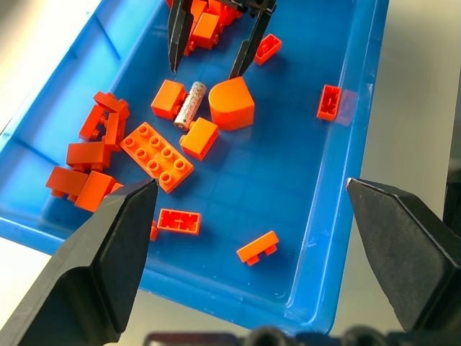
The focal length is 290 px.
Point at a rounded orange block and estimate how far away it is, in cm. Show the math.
Pixel: (231, 101)
Edges: (223, 81), (238, 129)
Span in pixels = √((238 − 223)² + (129 − 81)²) = 50 px
True span ≈ 4.0 cm
Depth = focal length × true span ÷ span in pixels = 290 × 4.0 ÷ 50 = 23.2 cm
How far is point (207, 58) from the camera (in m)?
0.27
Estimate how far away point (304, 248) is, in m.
0.20
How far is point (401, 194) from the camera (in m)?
0.08
